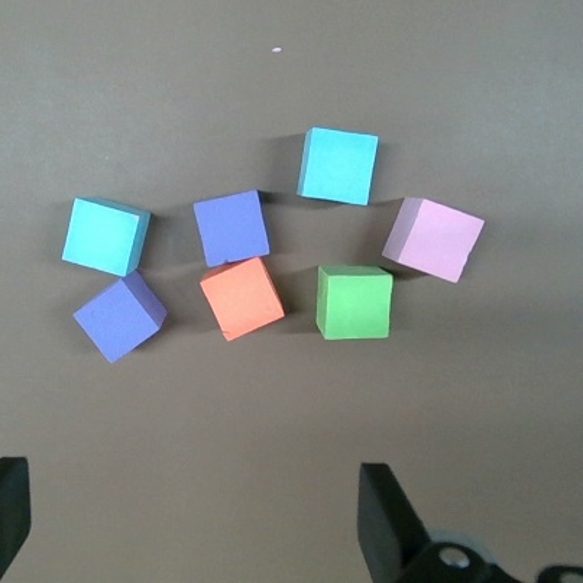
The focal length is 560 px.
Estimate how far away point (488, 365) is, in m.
0.587
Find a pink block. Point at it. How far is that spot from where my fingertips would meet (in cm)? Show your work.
Where the fingertips would meet: pixel (195, 491), depth ≈ 16.4 cm
Pink block: pixel (433, 237), depth ≈ 50.8 cm
Ahead = object depth - fingertip depth = 50.8 - 16.4 = 34.4 cm
Right of the fingertips ≈ 19.5 cm
Down from the fingertips ≈ -10.0 cm
Straight-line distance = √(ahead² + right² + down²) = √(34.4² + 19.5² + (-10.0)²) = 40.8 cm
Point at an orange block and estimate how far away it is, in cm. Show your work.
Location: (240, 291)
Edges: (227, 265), (257, 329)
Size in the image = √((257 - 227)² + (329 - 265)²) = 71 px
Physical size ≈ 6.7 cm
Distance = focal length × physical size / size in the image = 560 × 6.7 / 71 = 52.8 cm
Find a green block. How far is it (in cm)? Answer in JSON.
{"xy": [356, 294], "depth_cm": 51.9}
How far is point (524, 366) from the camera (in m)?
0.586
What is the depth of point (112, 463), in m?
0.617
